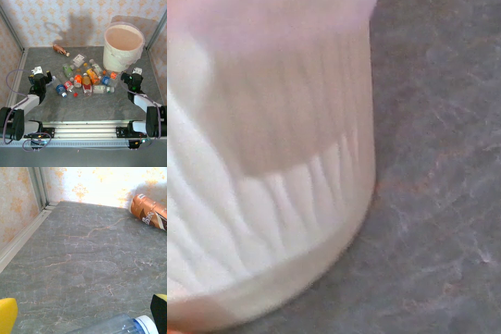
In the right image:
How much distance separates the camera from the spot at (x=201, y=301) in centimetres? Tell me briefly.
Maybe 19.5 cm.
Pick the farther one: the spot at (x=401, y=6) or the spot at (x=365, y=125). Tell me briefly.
The spot at (x=401, y=6), I'd say.
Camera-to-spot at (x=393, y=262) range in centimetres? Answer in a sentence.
The spot at (x=393, y=262) sits about 24.2 cm away.
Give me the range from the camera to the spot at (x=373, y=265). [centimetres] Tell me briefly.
Approximately 24.3 cm.
